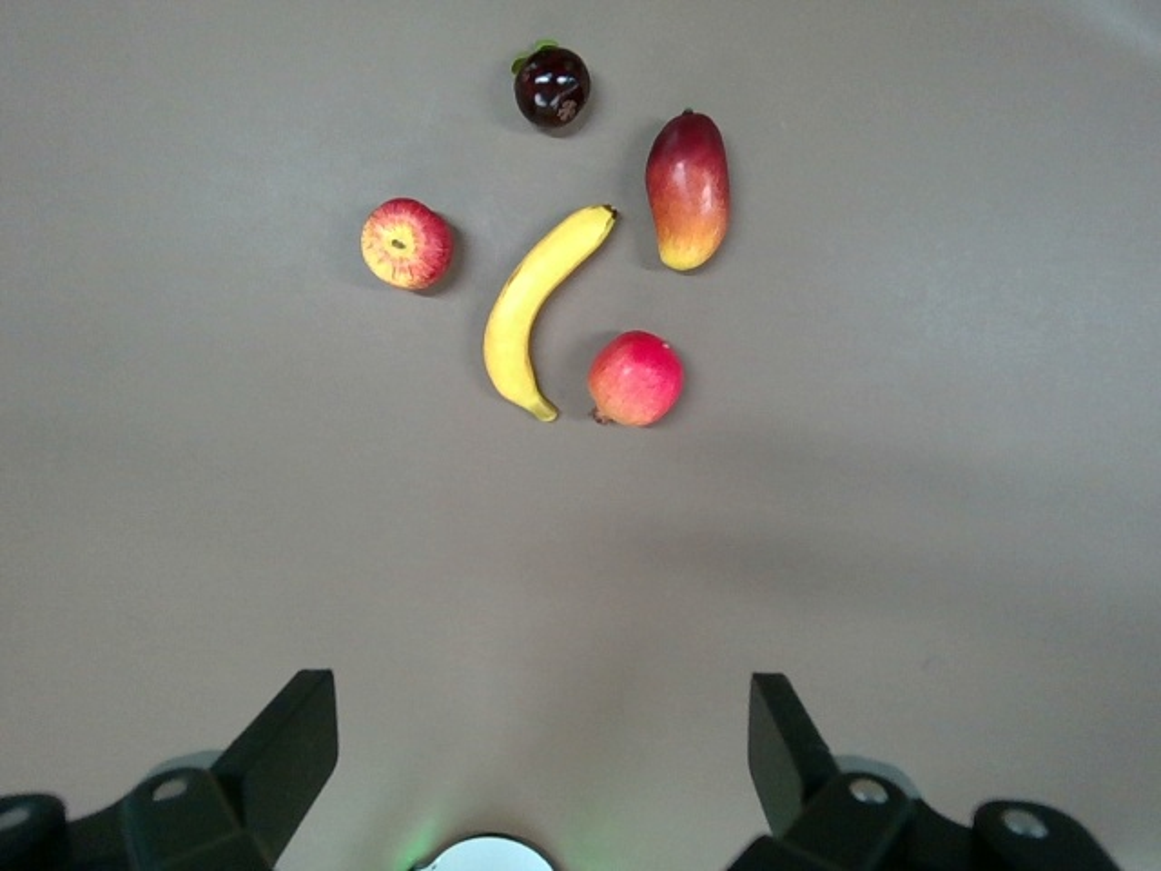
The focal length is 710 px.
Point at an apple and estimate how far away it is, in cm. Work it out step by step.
Position in the image: (409, 245)
Edge pixels: (364, 223), (449, 265)
Size in pixels = sqrt((449 - 364)^2 + (265 - 223)^2) = 95 px
Physical size ≈ 7.3 cm
Distance from the camera = focal length * physical size / size in pixels = 710 * 7.3 / 95 = 54.6 cm
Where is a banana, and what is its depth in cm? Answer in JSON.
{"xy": [586, 227], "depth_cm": 58.0}
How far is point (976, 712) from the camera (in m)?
0.690
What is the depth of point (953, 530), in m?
0.656
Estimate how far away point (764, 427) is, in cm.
64.2
